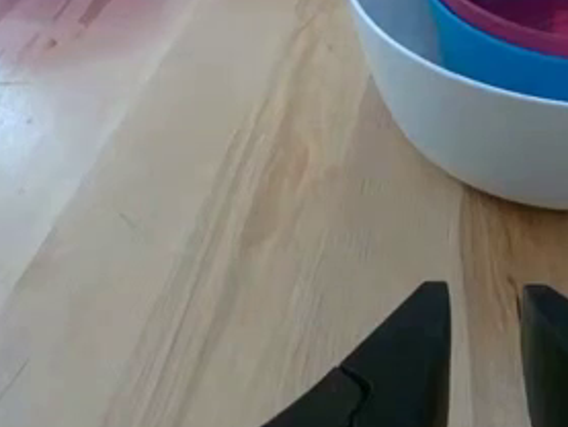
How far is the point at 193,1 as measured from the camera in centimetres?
33.6

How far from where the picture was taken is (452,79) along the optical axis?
17.4 centimetres

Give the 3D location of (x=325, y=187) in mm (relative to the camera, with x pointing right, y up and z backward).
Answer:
(15, 9, -237)

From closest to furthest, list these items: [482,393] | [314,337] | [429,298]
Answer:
[429,298], [482,393], [314,337]

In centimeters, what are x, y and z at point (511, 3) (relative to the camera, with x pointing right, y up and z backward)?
(9.6, 9.0, -26.9)

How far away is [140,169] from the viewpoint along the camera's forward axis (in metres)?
0.260

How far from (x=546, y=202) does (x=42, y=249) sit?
16.6 cm

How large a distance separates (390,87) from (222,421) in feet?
0.361

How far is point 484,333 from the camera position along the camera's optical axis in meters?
0.186

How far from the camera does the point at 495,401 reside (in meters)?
0.172

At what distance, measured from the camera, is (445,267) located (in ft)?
0.670

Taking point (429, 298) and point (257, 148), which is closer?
point (429, 298)

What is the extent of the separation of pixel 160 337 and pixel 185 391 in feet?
0.068

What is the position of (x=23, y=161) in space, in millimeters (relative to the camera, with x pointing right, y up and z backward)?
(-94, 20, -272)

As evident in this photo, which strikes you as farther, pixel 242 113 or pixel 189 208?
pixel 242 113

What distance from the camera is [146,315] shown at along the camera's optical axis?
0.213 meters

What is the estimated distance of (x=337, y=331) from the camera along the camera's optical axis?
19.7cm

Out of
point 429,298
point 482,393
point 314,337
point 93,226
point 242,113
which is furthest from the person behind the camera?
point 242,113

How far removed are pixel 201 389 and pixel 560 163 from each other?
119mm

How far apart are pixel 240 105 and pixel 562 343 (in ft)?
0.701

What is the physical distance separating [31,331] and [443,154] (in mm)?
136

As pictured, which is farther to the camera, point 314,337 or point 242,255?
point 242,255

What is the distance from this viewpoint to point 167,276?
0.731ft
